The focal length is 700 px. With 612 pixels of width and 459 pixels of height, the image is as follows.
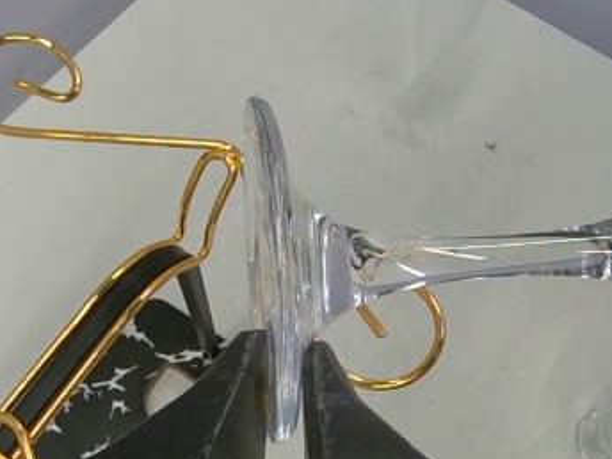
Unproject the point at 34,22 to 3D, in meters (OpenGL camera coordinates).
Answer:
(-0.247, 0.188, -0.648)

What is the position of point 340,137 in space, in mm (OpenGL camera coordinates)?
(33, 86, -673)

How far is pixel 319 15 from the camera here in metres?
0.74

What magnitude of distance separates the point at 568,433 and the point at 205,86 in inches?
17.87

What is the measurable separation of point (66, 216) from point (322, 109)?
259mm

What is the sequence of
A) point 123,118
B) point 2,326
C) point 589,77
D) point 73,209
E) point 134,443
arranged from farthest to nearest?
point 589,77 > point 123,118 > point 73,209 > point 2,326 > point 134,443

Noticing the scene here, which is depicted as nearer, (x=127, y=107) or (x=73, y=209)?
(x=73, y=209)

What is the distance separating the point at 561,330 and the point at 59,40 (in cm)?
54.3

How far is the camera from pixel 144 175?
25.01 inches

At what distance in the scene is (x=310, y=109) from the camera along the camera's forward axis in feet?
2.25

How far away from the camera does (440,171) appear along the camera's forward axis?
2.188ft

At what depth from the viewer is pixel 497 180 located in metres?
0.67

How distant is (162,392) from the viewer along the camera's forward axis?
0.54m

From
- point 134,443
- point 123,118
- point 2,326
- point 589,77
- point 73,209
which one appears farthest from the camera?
point 589,77

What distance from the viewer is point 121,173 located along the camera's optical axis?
2.077ft

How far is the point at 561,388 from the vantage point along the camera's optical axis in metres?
0.58

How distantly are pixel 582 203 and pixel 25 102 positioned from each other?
1.749 feet

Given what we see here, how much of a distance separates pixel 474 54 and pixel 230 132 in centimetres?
27.1

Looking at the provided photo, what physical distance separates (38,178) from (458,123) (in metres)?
0.40

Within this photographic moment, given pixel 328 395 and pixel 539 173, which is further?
pixel 539 173

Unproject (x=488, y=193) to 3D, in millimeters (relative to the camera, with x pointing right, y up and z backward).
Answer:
(172, 34, -662)

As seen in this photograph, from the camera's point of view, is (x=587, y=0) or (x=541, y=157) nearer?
(x=541, y=157)

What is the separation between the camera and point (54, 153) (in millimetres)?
636
